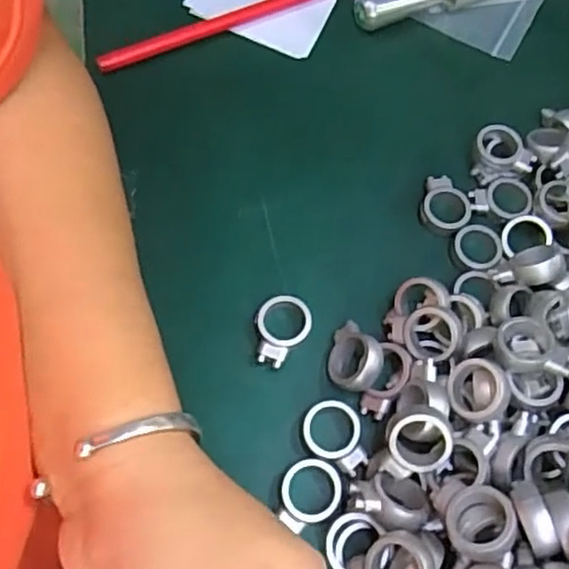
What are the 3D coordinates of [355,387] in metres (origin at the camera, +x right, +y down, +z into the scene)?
(0.032, 0.046, 0.297)

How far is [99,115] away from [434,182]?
170mm

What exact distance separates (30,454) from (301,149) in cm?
20.9

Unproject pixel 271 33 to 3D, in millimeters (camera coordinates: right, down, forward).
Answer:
(-8, -155, 399)

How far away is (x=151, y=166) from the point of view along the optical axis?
0.365 metres

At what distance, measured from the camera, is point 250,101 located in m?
0.386

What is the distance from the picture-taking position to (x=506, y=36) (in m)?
0.395

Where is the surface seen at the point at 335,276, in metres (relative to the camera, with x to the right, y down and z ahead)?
(0.026, -0.004, 0.331)

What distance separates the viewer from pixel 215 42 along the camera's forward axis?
0.399 m

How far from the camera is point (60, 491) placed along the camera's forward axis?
9.22 inches

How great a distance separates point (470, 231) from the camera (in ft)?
1.095

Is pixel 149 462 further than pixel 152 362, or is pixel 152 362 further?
pixel 152 362

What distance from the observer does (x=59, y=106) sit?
26.9 cm

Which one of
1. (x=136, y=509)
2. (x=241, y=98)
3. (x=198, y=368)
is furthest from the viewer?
(x=241, y=98)

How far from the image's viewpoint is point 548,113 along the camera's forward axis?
1.176 feet

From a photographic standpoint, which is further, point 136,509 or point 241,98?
point 241,98

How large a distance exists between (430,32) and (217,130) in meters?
0.149

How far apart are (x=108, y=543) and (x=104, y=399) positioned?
1.76 inches

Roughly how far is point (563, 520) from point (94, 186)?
0.727ft

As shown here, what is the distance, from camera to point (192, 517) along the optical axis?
0.205 meters

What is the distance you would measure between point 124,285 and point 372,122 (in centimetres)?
18.2

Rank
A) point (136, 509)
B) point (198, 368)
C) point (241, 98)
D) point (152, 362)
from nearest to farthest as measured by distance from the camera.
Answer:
point (136, 509), point (152, 362), point (198, 368), point (241, 98)

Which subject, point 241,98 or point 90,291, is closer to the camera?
point 90,291
